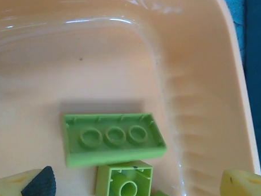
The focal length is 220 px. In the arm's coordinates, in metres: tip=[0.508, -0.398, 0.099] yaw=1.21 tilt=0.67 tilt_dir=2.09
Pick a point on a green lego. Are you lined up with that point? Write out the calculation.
Green lego: at (113, 139)
Going straight down, the gripper lands at: (101, 160)
Gap right in the picture ≈ 0.009 m
Gap up in the picture ≈ 0.012 m
Picture right, in the arm's axes = (cos(yaw), sin(yaw)) = (cos(1.21), sin(1.21)) = (0.353, 0.936)
Picture up, in the arm's axes = (-sin(yaw), cos(yaw)) = (-0.936, 0.353)
Move = gap right × picture right + gap up × picture up = 0.009 × (0.353, 0.936) + 0.012 × (-0.936, 0.353) = (-0.008, 0.013) m
Target = tip + move = (0.508, -0.398) + (-0.008, 0.013) = (0.500, -0.385) m
Length of the move = √((-0.008)² + 0.013²) = 0.015 m
Lined up (within 0.02 m)? 0.015 < 0.02, so yes
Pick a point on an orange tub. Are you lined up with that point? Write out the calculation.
Orange tub: at (207, 104)
Going straight down, the gripper lands at: (101, 160)
Gap right in the picture ≈ 0.078 m
Gap up in the picture ≈ 0.035 m
Picture right, in the arm's axes = (cos(yaw), sin(yaw)) = (cos(1.21), sin(1.21)) = (0.353, 0.936)
Picture up, in the arm's axes = (-sin(yaw), cos(yaw)) = (-0.936, 0.353)
Move = gap right × picture right + gap up × picture up = 0.078 × (0.353, 0.936) + 0.035 × (-0.936, 0.353) = (-0.005, 0.085) m
Target = tip + move = (0.508, -0.398) + (-0.005, 0.085) = (0.503, -0.313) m
Length of the move = √((-0.005)² + 0.085²) = 0.085 m
Lined up (within 0.02 m)? 0.085 ≥ 0.02, so no
